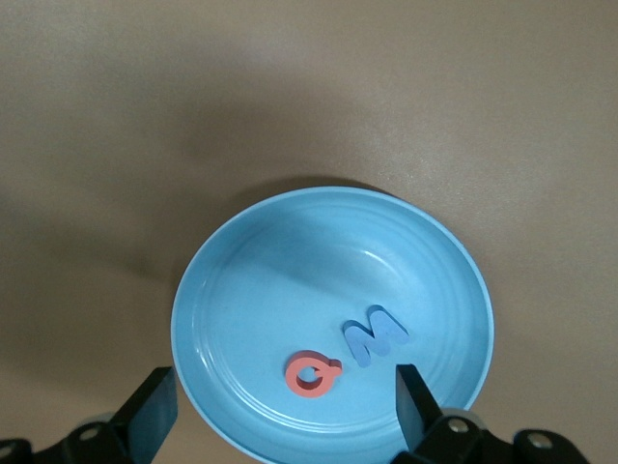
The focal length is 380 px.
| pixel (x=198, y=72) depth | 0.214m |
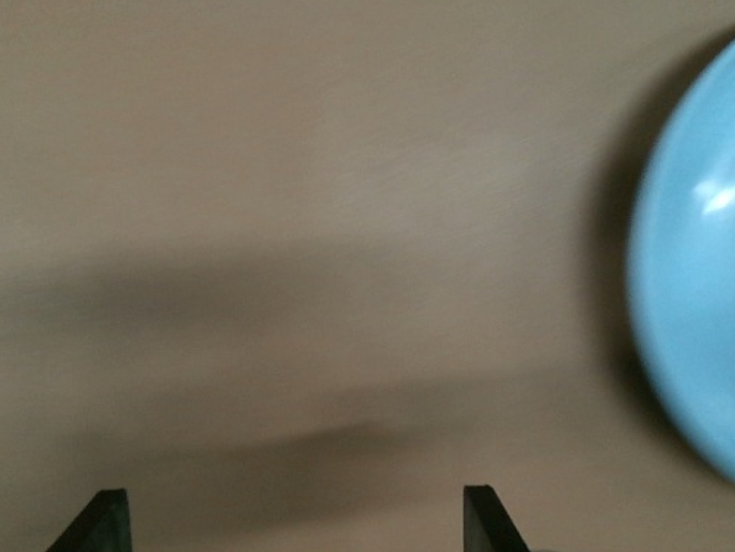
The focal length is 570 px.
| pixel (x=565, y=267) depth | 0.225m |
